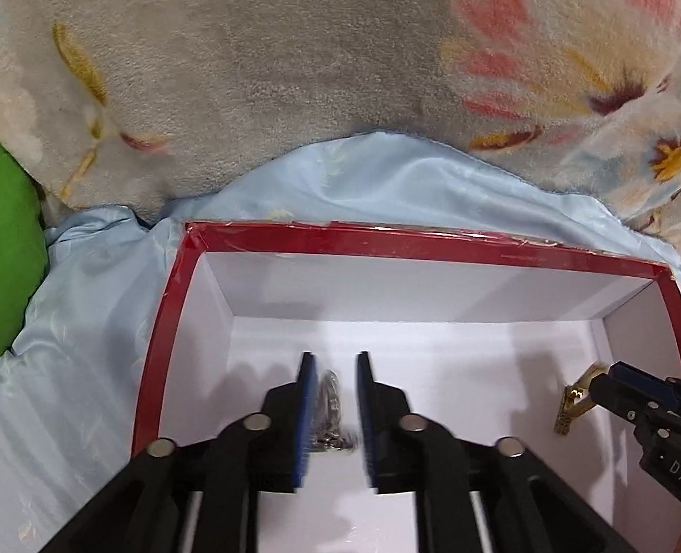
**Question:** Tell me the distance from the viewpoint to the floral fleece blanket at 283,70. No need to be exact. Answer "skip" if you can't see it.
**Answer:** 15cm

